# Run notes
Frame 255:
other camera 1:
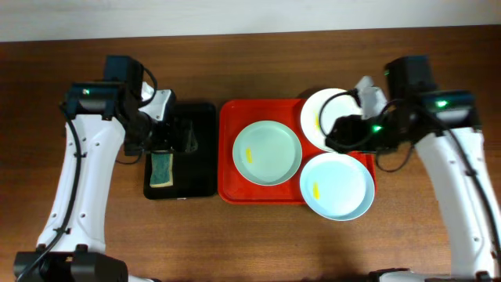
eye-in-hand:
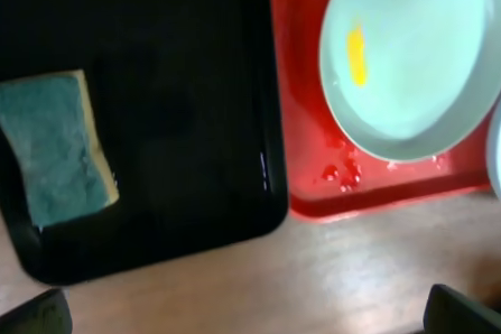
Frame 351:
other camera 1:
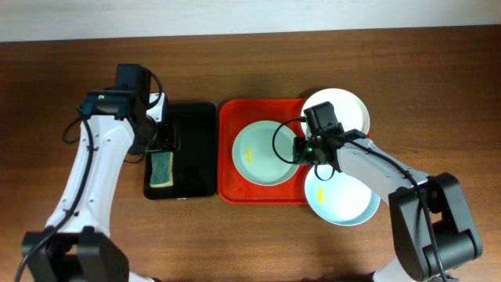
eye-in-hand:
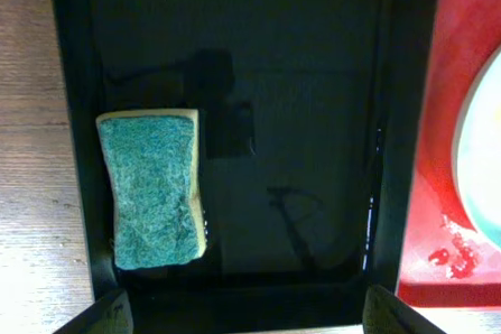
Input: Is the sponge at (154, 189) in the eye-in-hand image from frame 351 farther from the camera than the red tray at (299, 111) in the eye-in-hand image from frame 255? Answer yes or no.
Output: No.
